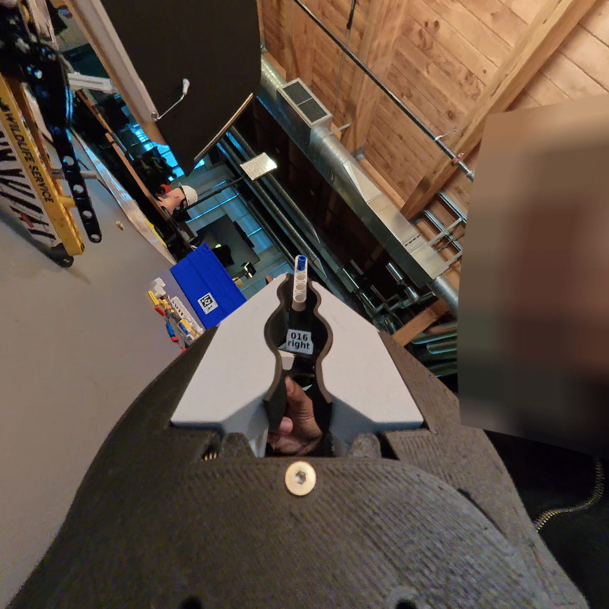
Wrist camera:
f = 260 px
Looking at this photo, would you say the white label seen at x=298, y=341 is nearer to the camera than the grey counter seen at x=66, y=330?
no
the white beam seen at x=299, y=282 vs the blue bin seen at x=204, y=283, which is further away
the blue bin
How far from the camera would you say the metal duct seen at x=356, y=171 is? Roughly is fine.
about 2995mm
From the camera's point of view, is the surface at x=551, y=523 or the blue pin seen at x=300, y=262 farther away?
the surface at x=551, y=523
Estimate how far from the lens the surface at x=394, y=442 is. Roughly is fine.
about 60mm
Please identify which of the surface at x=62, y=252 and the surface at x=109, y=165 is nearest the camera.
the surface at x=62, y=252
